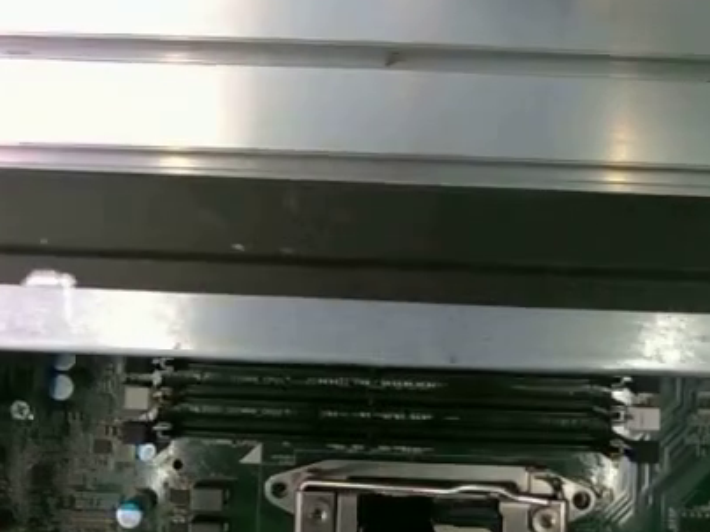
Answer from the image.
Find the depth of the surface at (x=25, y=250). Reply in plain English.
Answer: Relative to the camera, the surface at (x=25, y=250) sits at a depth of 0.071 m.
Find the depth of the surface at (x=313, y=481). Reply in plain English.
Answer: Relative to the camera, the surface at (x=313, y=481) sits at a depth of 0.214 m.
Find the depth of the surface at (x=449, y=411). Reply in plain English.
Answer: Relative to the camera, the surface at (x=449, y=411) sits at a depth of 0.217 m.
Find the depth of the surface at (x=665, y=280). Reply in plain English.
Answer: Relative to the camera, the surface at (x=665, y=280) sits at a depth of 0.071 m.
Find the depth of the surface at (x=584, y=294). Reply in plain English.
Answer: Relative to the camera, the surface at (x=584, y=294) sits at a depth of 0.071 m.
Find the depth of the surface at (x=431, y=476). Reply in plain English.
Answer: Relative to the camera, the surface at (x=431, y=476) sits at a depth of 0.215 m.
